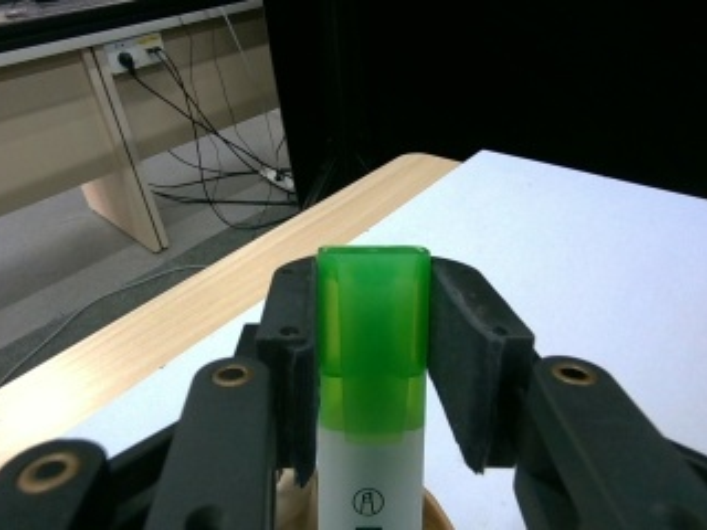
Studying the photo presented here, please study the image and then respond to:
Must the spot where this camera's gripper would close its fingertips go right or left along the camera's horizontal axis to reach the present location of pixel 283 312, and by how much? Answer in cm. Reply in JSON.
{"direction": "left", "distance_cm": 1.7}

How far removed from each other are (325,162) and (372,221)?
41.00 inches

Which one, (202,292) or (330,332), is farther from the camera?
(202,292)

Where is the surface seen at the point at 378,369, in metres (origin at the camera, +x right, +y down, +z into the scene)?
(0.005, 0.020, 0.094)

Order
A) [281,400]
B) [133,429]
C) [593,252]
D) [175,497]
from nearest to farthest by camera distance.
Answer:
[175,497], [281,400], [133,429], [593,252]

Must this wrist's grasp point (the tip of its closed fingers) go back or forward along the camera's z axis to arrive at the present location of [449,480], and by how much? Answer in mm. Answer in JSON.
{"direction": "forward", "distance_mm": 124}

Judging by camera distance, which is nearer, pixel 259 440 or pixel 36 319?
pixel 259 440

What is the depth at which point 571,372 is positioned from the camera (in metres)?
0.07

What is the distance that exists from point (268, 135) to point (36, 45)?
4.756 feet

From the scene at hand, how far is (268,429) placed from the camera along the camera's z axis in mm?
61

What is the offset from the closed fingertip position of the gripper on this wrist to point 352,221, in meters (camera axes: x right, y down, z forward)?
(-0.007, -0.049, 0.364)

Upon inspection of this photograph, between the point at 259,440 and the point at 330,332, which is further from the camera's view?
the point at 330,332

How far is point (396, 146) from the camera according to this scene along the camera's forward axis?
4.165 feet

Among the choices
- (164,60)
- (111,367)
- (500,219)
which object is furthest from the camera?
(164,60)

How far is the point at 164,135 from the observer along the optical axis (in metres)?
1.57

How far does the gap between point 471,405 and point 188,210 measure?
2.08 metres

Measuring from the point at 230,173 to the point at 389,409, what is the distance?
225.6cm

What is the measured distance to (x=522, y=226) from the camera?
41.2 cm

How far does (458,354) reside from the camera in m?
0.08

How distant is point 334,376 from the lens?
9.4 centimetres

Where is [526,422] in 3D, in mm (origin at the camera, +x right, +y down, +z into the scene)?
(26, 24, 73)

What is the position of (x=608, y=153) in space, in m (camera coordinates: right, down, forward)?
(0.450, -0.197, 0.861)

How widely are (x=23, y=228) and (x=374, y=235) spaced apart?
2.13 meters

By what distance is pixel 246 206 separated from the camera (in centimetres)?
201.0

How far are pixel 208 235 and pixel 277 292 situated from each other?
184.2 cm

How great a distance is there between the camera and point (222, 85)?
1646 mm

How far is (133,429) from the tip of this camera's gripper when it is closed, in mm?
219
